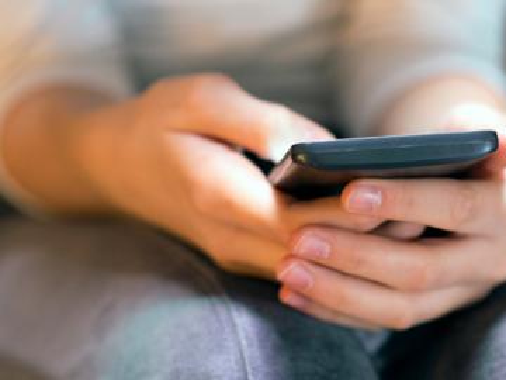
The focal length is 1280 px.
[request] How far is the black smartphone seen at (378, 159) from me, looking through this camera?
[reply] about 41.8 centimetres
